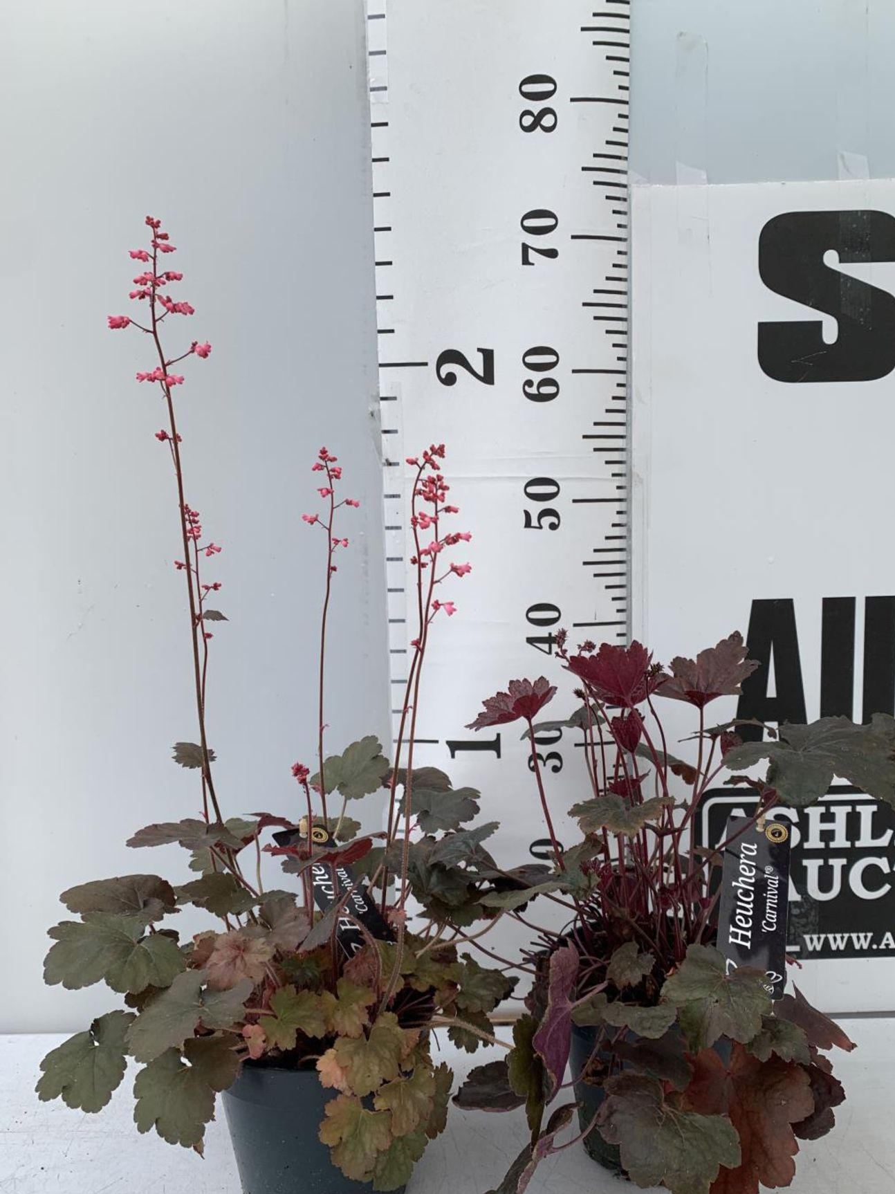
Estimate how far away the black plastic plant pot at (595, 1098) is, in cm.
91.4
